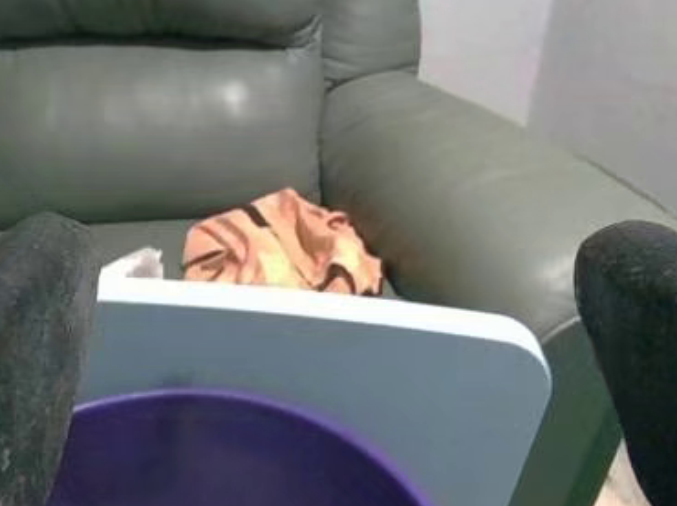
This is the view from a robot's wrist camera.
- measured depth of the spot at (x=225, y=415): 18.1 inches
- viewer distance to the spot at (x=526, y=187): 33.1 inches
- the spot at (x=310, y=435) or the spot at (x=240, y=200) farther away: the spot at (x=240, y=200)
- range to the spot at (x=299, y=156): 41.6 inches
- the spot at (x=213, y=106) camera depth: 39.6 inches
